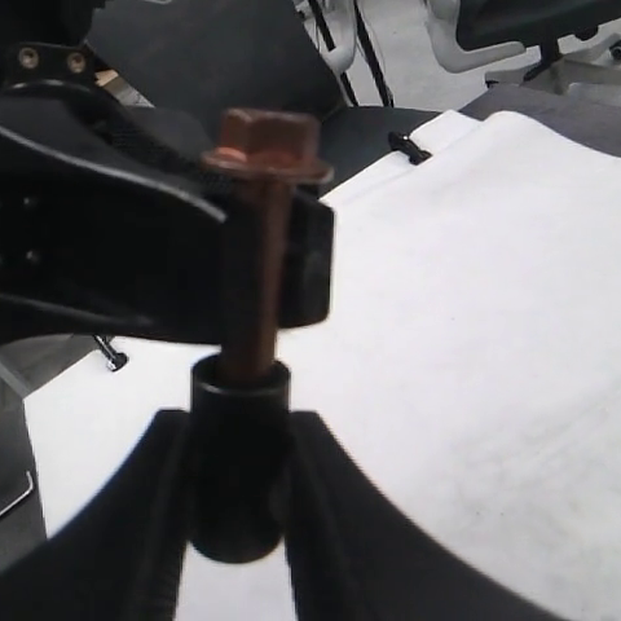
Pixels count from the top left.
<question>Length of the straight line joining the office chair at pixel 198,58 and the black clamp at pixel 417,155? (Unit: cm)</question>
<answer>approx. 87.6 cm</answer>
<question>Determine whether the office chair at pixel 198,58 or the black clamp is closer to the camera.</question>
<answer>the black clamp</answer>
